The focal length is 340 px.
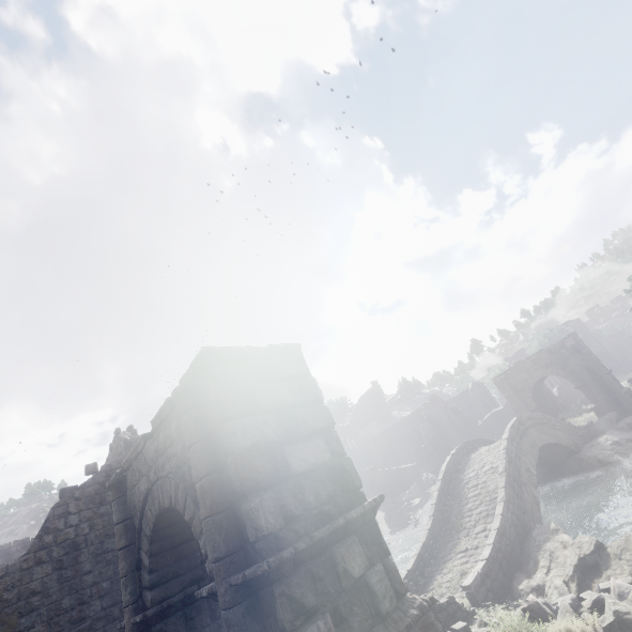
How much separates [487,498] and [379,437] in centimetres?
4172

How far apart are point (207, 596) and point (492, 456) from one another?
15.3m

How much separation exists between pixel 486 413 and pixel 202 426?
50.4 meters

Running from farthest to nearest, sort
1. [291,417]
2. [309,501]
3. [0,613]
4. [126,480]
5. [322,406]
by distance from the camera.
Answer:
1. [0,613]
2. [126,480]
3. [322,406]
4. [291,417]
5. [309,501]

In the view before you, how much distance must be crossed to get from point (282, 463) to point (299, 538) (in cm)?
120

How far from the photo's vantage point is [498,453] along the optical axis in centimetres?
1659

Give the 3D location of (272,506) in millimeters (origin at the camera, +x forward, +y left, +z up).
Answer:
(5734, 721, -3189)

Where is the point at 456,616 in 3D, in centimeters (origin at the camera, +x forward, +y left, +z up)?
(756, -308, -664)

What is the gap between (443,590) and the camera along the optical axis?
1174cm

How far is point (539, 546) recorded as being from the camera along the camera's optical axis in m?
10.9

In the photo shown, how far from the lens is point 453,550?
13.6 metres

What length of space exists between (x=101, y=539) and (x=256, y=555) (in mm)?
11407

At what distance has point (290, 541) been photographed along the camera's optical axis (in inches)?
221

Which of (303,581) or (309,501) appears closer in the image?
(303,581)

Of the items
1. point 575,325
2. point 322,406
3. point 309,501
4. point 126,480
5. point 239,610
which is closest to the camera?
point 239,610

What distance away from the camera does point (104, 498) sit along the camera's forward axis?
13.8 meters

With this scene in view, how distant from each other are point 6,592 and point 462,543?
15.7 m

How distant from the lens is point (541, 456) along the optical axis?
776 inches

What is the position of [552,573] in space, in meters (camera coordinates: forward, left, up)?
(9.42, -6.51, -7.16)

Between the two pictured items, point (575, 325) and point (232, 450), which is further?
point (575, 325)

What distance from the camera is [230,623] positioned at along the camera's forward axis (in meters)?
5.23

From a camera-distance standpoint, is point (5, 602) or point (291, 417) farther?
point (5, 602)

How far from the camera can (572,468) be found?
19.0m
